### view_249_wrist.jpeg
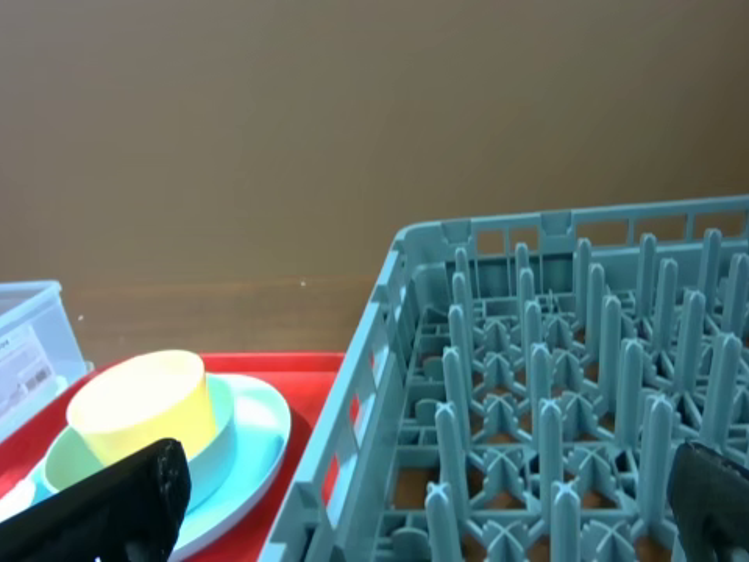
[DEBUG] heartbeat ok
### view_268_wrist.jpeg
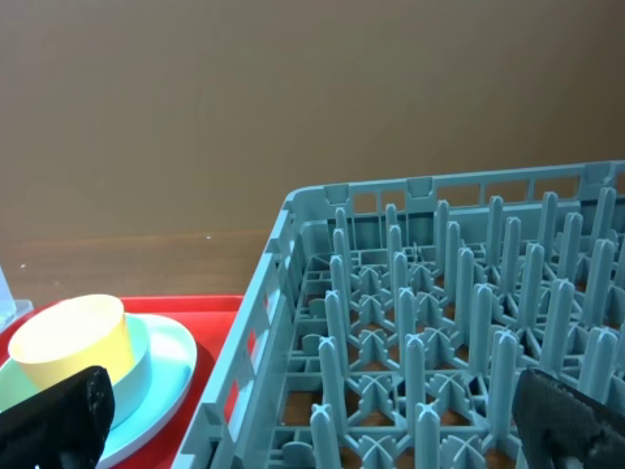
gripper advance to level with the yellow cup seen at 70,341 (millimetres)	156
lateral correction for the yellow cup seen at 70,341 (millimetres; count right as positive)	-166
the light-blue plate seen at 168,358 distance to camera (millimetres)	369
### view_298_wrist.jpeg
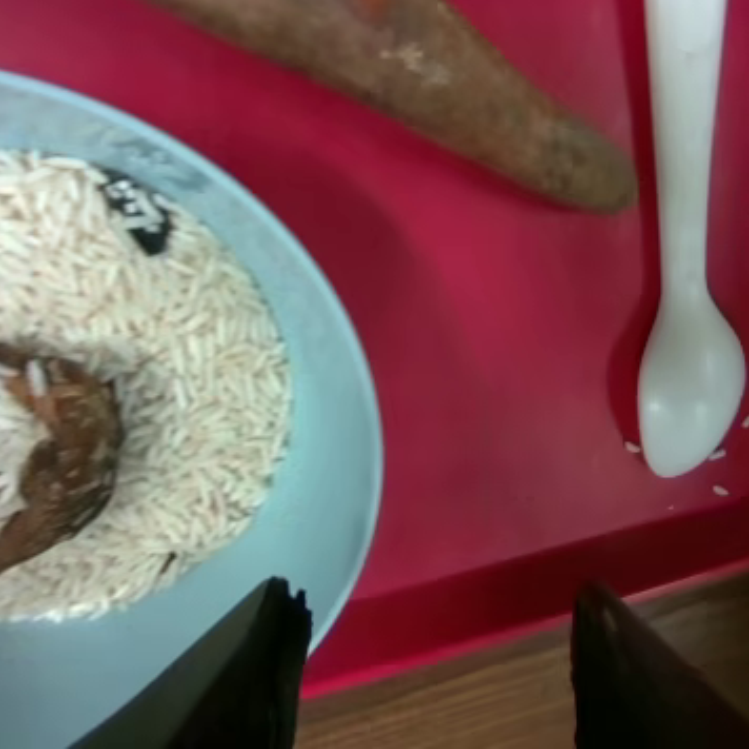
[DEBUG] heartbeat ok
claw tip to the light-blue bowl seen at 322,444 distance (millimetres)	51
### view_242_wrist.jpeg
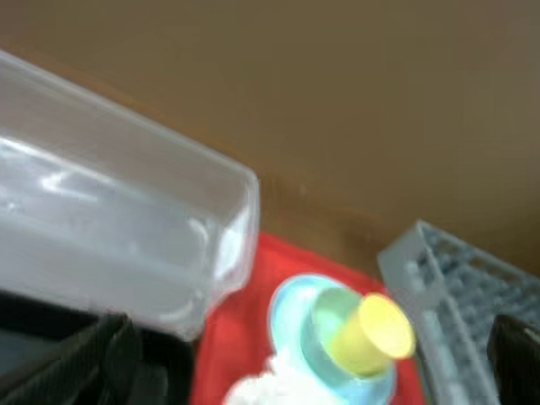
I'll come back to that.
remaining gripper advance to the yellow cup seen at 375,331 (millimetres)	226
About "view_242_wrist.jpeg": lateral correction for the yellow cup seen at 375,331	right
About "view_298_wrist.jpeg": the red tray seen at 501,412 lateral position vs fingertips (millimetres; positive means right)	17
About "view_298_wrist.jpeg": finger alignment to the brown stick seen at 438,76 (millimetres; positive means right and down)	1, -66
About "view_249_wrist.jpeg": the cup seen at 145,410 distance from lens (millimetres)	284
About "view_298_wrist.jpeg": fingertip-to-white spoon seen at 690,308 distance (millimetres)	115
